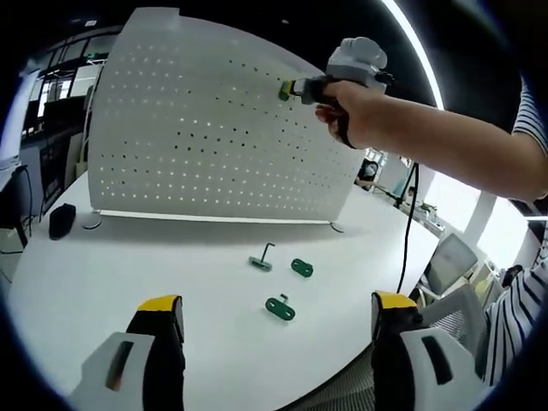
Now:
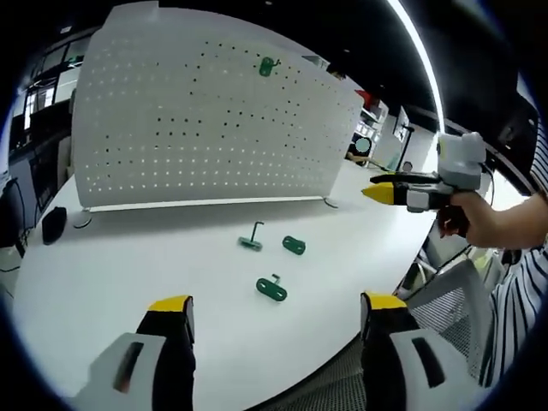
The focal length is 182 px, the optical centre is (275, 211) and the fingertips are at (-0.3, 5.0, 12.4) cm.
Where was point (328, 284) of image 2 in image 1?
[334, 306]
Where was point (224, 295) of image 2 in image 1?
[233, 312]
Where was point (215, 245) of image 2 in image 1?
[225, 262]
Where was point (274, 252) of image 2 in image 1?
[283, 273]
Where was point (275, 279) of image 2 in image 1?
[283, 299]
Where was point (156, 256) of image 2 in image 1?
[166, 268]
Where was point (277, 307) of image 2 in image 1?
[285, 327]
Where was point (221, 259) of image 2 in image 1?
[231, 277]
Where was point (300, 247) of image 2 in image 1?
[307, 270]
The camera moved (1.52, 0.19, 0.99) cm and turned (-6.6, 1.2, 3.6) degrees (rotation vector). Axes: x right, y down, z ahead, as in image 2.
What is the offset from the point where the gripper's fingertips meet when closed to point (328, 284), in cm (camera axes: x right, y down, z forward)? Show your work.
In image 1: (334, 306)
Lens distortion: too large to triangulate
Depth ≈ 27.8 cm
Right of the camera ≈ 8.8 cm
Down from the camera ≈ 12.3 cm
Offset = (right, down, depth) − fingertips = (8.8, 12.3, 27.8) − (-0.3, 5.0, 12.4) = (9.1, 7.3, 15.4) cm
Would closing now pinch that exact spot? no
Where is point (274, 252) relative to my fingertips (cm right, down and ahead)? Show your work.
In image 1: (283, 273)
Lens distortion: small
Without the rotation = (283, 273) rotated by (6.6, -1.2, -3.6) degrees = (282, 250)
Disparity in x = 282 − 274 = 8 px, too small to triangulate
Depth ≈ 31.9 cm
Right of the camera ≈ -0.3 cm
Down from the camera ≈ 7.3 cm
Offset = (right, down, depth) − fingertips = (-0.3, 7.3, 31.9) − (-0.3, 5.0, 12.4) = (0.0, 2.3, 19.5) cm
Would closing now pinch that exact spot? no
